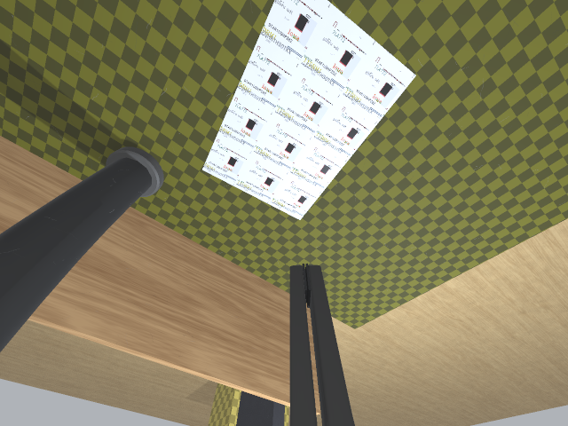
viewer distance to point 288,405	618 millimetres
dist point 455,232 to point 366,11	428 millimetres
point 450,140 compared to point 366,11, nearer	Point 366,11
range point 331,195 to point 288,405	578 millimetres
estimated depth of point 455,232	478 millimetres
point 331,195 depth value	439 millimetres
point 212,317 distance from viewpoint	624 millimetres
